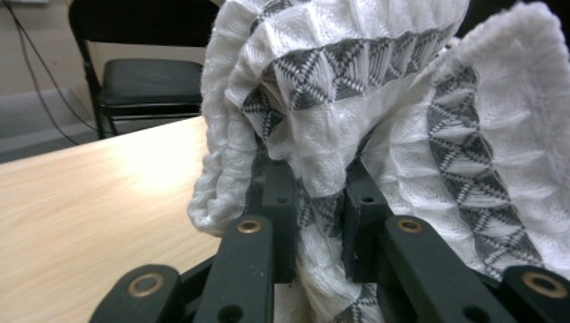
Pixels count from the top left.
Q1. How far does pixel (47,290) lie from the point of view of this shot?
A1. 10.1 inches

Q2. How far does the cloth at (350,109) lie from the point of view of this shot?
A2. 3.3 inches

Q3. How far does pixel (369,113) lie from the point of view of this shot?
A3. 3.5 inches

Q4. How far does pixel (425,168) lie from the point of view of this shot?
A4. 4.5 inches

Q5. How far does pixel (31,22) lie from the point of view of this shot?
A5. 41.7 inches

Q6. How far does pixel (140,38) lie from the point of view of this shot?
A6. 34.6 inches

